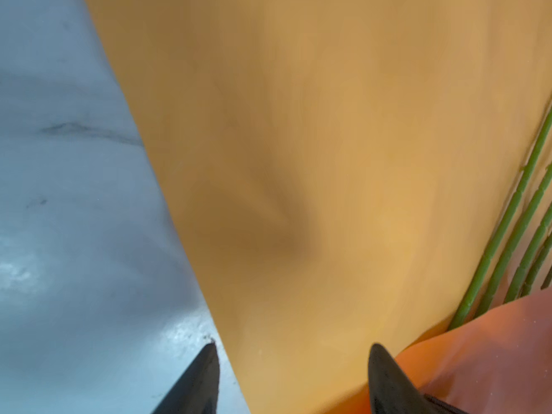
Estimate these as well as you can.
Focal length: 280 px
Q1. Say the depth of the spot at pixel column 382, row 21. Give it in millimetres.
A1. Looking through the camera, the spot at pixel column 382, row 21 is about 113 mm away.

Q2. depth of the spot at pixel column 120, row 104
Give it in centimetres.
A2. The estimated depth of the spot at pixel column 120, row 104 from the camera is 9.0 cm.

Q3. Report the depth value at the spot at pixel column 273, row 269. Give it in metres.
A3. The range from the camera to the spot at pixel column 273, row 269 is 0.123 m.

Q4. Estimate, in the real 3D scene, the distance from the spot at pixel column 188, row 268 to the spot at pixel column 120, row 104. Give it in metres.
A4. Going straight from the spot at pixel column 188, row 268 to the spot at pixel column 120, row 104 covers 0.056 m.

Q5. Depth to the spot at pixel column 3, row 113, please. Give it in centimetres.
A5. Seen from the camera, the spot at pixel column 3, row 113 lies at a depth of 8.0 cm.

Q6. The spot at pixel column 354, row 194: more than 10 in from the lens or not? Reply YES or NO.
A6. NO.

